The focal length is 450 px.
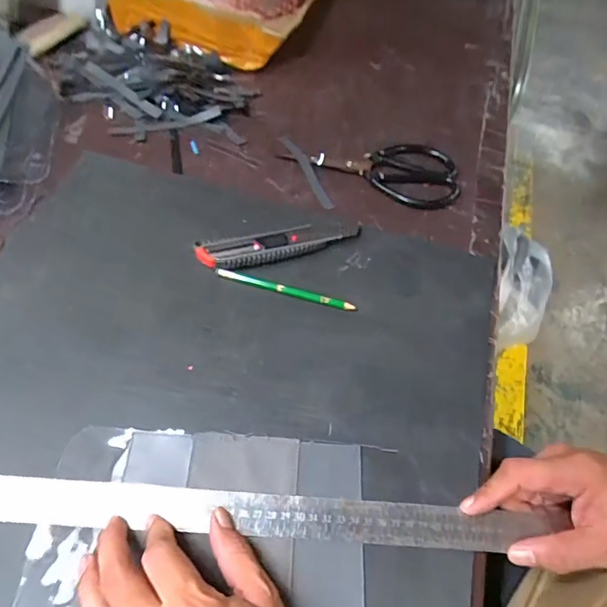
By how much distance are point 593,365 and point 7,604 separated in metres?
1.500

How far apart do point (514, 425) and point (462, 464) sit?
994mm

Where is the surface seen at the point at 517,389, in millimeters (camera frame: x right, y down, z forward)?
(608, 244, 1284)

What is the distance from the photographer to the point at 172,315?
0.420 m

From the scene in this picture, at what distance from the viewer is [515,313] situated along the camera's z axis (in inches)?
46.93

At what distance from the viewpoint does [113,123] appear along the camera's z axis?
0.574 m

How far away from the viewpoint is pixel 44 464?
331 mm

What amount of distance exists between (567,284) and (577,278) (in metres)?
0.059

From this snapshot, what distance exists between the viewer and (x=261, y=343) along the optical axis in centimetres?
39.9

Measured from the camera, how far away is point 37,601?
285 mm

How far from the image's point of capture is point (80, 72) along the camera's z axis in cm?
63.5

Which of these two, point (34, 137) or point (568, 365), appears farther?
point (568, 365)

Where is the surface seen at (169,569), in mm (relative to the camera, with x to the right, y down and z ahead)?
(-76, 151, 257)

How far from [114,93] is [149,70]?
0.068 meters

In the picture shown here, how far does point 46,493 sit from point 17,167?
0.360 m

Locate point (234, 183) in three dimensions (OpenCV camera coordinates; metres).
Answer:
(-0.082, -0.143, 0.537)

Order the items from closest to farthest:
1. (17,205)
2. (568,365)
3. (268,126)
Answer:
(17,205), (268,126), (568,365)

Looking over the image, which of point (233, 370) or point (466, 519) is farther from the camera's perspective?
point (233, 370)

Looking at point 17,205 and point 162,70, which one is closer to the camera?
point 17,205

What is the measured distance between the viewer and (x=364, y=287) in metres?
0.449

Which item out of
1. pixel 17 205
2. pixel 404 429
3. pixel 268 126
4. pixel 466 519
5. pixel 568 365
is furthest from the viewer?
pixel 568 365

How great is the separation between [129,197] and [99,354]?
7.92 inches

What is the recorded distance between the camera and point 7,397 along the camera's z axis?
0.360 m
